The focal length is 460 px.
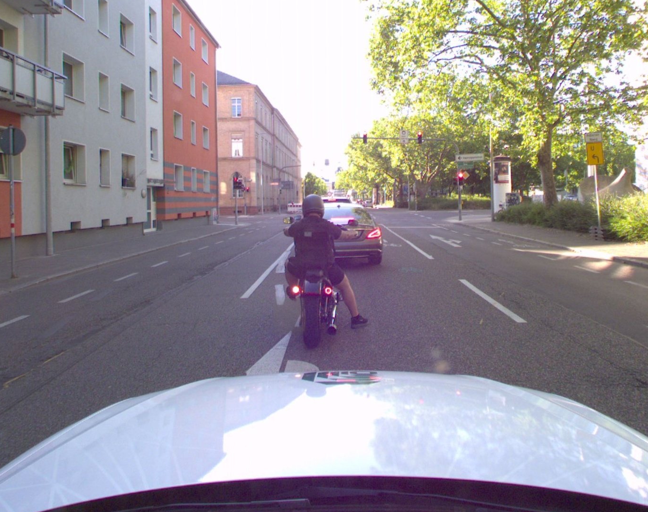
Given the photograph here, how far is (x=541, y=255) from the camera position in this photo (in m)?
12.0

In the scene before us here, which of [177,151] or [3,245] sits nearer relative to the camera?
[3,245]

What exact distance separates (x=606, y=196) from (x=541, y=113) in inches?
158

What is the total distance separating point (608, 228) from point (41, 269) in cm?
1601

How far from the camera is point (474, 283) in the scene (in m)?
8.20

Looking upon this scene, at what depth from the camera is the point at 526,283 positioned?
27.1 feet

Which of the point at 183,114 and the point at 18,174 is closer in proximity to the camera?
the point at 18,174

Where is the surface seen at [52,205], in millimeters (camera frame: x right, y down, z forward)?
(-8036, -1534, 13768)

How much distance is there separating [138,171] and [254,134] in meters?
29.8

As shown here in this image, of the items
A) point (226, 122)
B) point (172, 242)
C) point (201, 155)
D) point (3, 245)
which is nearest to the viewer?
point (3, 245)

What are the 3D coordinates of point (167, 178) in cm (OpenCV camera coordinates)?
(-769, -382, 2246)

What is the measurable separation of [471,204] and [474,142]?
284 inches

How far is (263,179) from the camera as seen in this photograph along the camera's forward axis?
48.7 m

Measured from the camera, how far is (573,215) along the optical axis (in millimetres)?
17285

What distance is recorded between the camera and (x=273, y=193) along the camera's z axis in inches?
2366

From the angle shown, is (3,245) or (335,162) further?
(335,162)

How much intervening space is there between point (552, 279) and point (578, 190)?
443 inches

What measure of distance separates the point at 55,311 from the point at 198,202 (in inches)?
829

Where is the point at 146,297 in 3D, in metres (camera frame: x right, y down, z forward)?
(-2.95, 0.65, 7.92)

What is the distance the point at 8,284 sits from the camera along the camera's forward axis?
30.6ft

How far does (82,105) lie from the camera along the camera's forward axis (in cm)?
1499

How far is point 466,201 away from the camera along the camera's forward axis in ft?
169

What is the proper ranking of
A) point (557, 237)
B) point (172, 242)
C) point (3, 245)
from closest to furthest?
point (3, 245), point (557, 237), point (172, 242)
